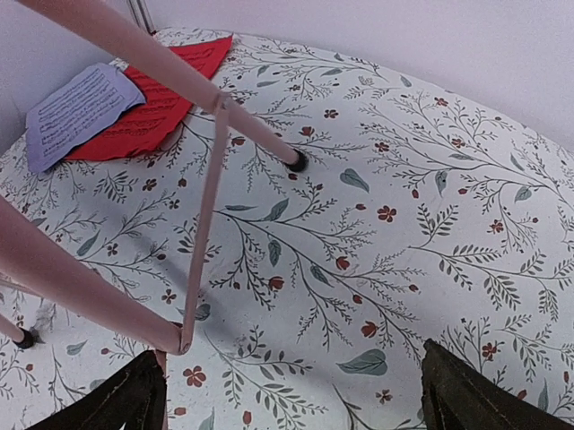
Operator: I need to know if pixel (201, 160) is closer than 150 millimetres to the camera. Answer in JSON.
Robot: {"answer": false}
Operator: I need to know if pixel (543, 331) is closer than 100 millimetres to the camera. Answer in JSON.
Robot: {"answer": false}
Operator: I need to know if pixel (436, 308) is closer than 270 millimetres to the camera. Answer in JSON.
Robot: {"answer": true}
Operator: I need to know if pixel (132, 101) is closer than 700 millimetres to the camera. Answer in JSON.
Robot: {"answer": true}
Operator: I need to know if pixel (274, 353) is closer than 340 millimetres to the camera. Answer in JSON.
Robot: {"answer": true}
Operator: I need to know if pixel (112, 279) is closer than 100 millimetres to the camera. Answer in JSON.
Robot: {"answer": false}
